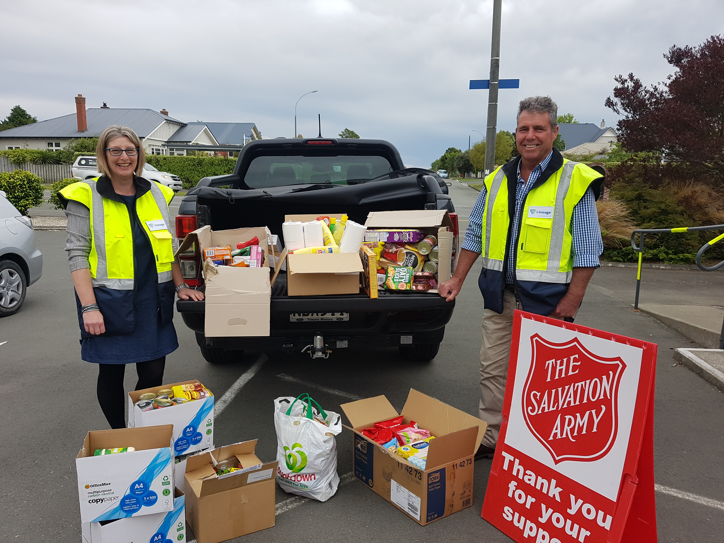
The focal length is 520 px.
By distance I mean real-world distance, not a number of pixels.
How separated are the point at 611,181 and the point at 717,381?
9.79m

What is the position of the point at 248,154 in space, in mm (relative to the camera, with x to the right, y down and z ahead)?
(-1160, -1198, 5297)

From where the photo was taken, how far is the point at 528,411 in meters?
2.71

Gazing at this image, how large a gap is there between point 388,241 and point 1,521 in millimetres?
2784

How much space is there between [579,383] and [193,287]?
2.58 meters

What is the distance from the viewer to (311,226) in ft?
12.1

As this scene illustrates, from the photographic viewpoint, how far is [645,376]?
217cm

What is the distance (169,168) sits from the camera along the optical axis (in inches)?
1462

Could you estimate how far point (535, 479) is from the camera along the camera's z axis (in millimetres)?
2611

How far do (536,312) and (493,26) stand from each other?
404 inches

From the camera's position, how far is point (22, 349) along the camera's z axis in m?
5.53

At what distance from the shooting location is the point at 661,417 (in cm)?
407

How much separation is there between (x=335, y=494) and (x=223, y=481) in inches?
29.1

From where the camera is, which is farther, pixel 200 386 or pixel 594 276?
pixel 594 276

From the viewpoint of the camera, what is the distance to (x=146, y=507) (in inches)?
92.5

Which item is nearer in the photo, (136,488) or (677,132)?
(136,488)

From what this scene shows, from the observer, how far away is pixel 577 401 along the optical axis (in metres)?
2.46

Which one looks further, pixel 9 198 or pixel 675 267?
pixel 9 198

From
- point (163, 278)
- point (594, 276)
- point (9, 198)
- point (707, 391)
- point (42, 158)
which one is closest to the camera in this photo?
point (163, 278)

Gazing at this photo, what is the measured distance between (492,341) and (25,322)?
593cm

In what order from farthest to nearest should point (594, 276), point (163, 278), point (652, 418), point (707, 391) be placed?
1. point (594, 276)
2. point (707, 391)
3. point (163, 278)
4. point (652, 418)

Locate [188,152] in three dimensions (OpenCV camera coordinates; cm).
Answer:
(-1893, -1302, 5653)

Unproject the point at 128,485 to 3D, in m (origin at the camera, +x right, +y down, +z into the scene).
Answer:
(-1.05, 0.96, 2.32)
